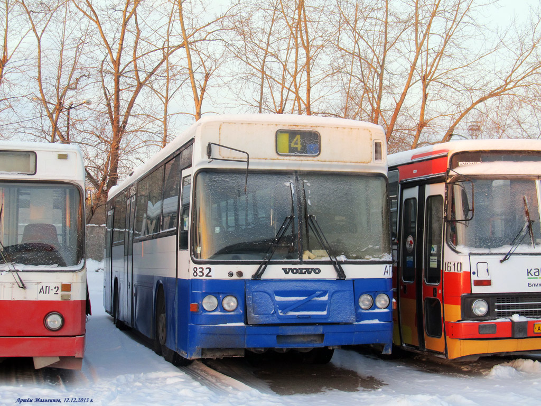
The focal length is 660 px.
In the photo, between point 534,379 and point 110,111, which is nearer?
point 534,379

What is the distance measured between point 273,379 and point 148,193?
4241 mm

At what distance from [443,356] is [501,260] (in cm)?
146

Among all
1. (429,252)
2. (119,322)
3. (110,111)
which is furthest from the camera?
(110,111)

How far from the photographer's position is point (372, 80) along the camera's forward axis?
19.3 meters

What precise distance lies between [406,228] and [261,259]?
120 inches

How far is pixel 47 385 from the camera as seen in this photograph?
7508mm

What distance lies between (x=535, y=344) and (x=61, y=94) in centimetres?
1946

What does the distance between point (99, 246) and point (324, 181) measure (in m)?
24.5

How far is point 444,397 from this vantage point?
6793 millimetres

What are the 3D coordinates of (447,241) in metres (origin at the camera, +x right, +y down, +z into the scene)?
(2.27, 0.50, 8.48)

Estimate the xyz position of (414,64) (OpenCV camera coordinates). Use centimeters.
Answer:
(407, -391, 1873)

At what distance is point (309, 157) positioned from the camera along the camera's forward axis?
8.07 meters

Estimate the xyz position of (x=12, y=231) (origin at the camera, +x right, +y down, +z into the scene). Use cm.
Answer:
(-289, 32, 744)

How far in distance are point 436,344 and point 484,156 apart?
2.55 metres

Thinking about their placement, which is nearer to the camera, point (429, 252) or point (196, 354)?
point (196, 354)

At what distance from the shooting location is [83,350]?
295 inches

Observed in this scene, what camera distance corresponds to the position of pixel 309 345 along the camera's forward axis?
24.8 feet

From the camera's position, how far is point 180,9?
18656 mm

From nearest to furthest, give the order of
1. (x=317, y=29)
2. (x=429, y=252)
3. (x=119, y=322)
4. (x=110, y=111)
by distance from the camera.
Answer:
(x=429, y=252), (x=119, y=322), (x=317, y=29), (x=110, y=111)

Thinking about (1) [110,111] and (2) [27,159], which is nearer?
(2) [27,159]

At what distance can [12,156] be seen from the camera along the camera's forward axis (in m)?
7.65

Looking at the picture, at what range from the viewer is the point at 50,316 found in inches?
291
